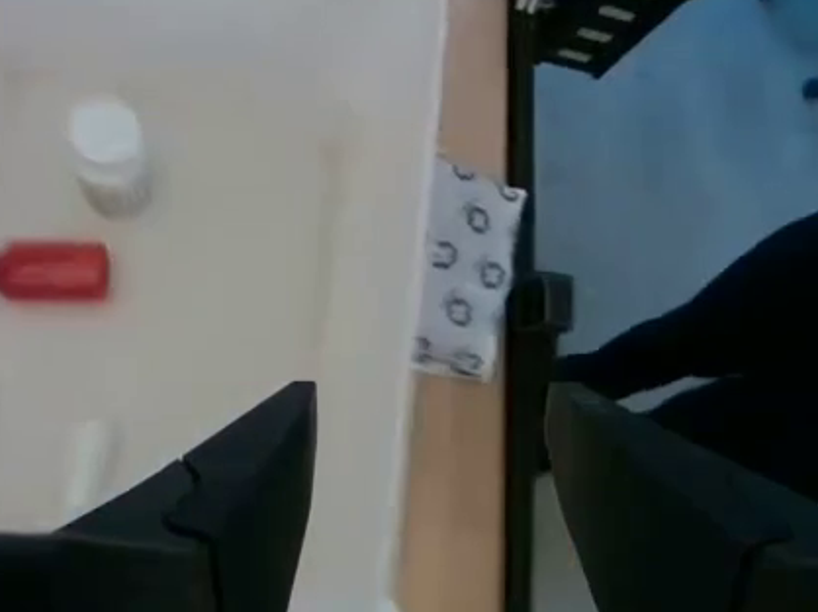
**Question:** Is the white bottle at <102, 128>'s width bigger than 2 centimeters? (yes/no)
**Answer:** yes

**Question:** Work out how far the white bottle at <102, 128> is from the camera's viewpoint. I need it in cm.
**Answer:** It's roughly 40.3 centimeters from the lens.

